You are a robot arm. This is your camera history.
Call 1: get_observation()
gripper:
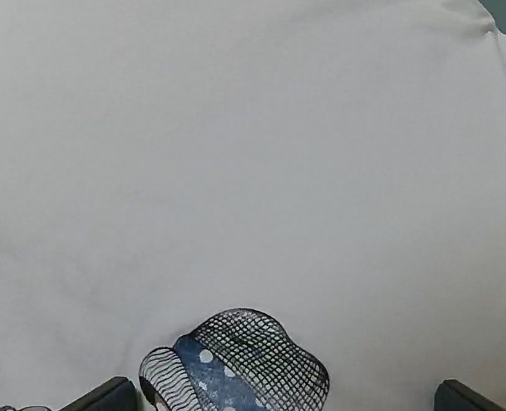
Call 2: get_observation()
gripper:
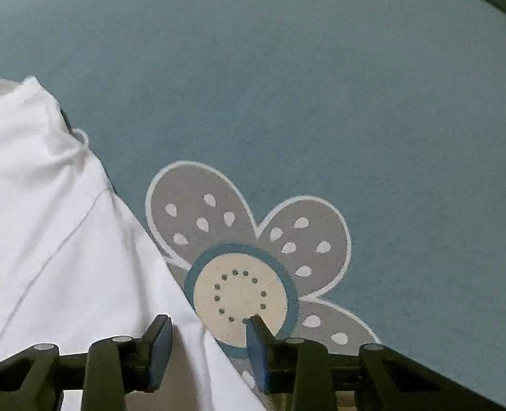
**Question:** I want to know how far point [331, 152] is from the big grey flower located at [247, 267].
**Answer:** about 99 mm

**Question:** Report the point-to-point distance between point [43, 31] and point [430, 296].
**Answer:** about 414 mm

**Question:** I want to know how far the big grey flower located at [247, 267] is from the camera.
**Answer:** about 189 mm

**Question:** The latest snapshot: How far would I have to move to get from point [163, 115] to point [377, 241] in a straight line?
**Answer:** about 163 mm

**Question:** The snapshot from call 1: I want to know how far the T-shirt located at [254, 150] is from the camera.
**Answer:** about 196 mm

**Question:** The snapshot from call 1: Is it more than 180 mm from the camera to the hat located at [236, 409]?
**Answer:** no

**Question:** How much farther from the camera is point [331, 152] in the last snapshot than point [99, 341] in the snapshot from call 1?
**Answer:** 84 mm

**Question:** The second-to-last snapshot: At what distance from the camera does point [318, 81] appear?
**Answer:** about 220 mm

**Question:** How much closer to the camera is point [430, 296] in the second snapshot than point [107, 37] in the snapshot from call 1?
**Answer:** 60 mm

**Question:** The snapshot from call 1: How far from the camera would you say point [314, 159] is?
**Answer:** about 192 mm

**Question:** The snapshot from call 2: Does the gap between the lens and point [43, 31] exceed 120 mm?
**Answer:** yes

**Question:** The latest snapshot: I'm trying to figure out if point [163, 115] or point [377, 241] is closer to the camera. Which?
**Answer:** point [377, 241]

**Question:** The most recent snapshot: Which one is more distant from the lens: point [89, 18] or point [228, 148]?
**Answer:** point [89, 18]

